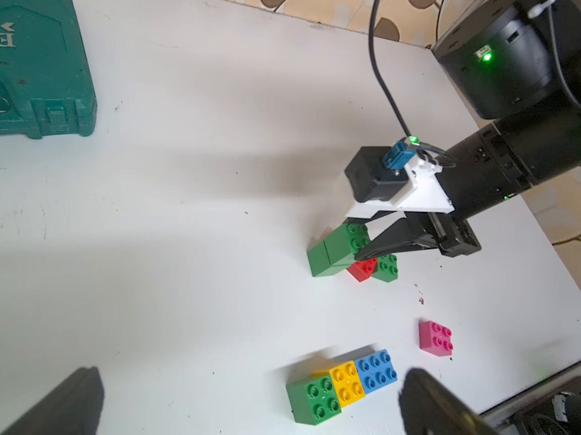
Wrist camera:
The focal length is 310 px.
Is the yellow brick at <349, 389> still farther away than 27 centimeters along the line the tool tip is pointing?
nope
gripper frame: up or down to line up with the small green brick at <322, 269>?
down
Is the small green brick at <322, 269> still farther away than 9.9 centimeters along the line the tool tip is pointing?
yep
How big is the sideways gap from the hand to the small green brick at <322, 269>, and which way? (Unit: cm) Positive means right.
8.4
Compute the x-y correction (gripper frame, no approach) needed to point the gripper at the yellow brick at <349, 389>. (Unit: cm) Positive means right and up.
[9.4, -18.8]
